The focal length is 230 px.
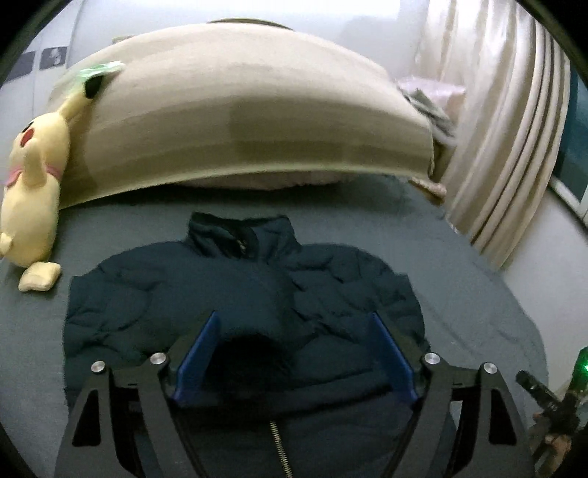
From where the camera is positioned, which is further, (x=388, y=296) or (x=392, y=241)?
(x=392, y=241)

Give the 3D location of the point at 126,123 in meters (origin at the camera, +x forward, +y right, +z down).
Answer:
(0.301, -0.327, -0.253)

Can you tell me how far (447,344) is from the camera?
0.242 meters

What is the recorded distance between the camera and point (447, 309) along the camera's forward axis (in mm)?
289

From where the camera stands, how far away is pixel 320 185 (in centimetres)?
57.4

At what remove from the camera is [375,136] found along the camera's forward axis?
46.6 centimetres

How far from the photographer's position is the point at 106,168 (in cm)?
33.3

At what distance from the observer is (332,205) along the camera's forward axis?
1.614 feet

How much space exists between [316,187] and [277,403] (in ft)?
1.642

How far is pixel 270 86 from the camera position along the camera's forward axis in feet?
1.168

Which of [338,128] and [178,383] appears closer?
[178,383]

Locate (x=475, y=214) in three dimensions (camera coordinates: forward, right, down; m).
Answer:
(0.941, 1.026, -0.211)

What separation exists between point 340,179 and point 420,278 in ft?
1.210

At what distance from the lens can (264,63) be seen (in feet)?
1.167

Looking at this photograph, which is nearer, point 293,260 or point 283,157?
point 293,260

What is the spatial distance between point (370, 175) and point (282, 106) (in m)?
0.451

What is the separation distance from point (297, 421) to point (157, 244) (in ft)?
0.922
